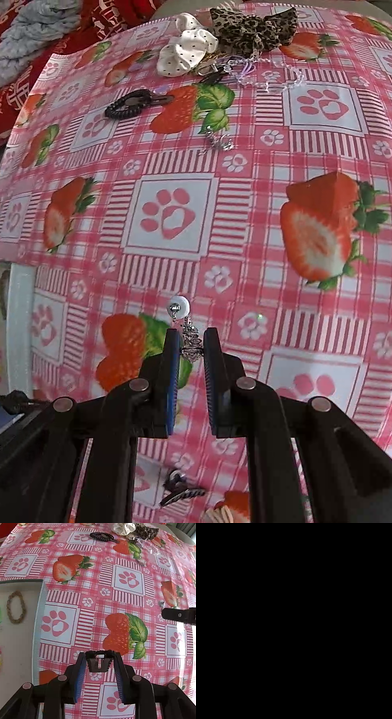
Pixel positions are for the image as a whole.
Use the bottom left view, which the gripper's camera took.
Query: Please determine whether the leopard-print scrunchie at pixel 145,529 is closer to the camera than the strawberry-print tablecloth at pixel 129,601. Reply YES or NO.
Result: NO.
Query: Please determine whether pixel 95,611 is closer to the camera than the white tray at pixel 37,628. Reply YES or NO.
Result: NO.
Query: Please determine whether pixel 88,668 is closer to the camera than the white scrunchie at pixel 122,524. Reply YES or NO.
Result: YES.
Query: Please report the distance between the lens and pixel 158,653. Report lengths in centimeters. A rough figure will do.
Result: Looks like 21 centimeters.
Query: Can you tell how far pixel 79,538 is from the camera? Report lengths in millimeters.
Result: Somewhere near 262 millimeters.
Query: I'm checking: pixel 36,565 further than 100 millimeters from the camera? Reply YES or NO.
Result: YES.
